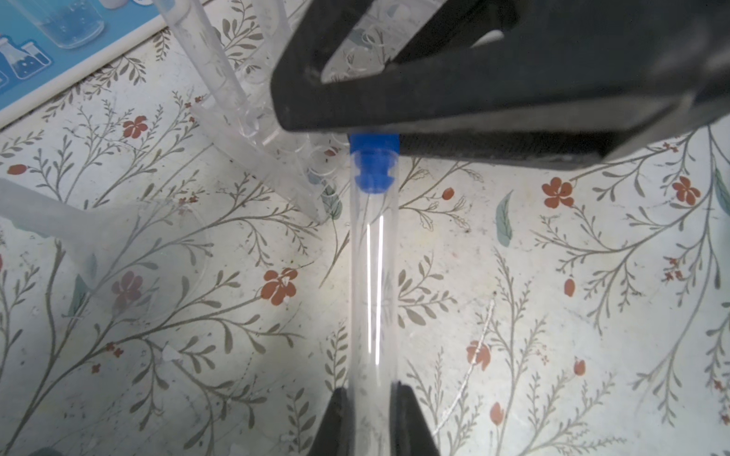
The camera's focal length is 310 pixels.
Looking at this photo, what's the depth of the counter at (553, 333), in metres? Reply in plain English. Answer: The estimated depth of the counter at (553, 333) from the camera is 0.157 metres.
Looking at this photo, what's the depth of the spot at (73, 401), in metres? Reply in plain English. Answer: The estimated depth of the spot at (73, 401) from the camera is 0.145 metres.
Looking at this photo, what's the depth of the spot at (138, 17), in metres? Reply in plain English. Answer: The estimated depth of the spot at (138, 17) from the camera is 0.187 metres.
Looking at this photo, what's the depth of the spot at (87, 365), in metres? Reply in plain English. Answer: The estimated depth of the spot at (87, 365) from the camera is 0.150 metres.
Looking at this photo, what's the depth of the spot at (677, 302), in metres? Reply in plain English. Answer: The estimated depth of the spot at (677, 302) from the camera is 0.162 metres.
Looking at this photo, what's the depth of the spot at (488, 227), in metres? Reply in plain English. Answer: The estimated depth of the spot at (488, 227) from the camera is 0.173 metres.
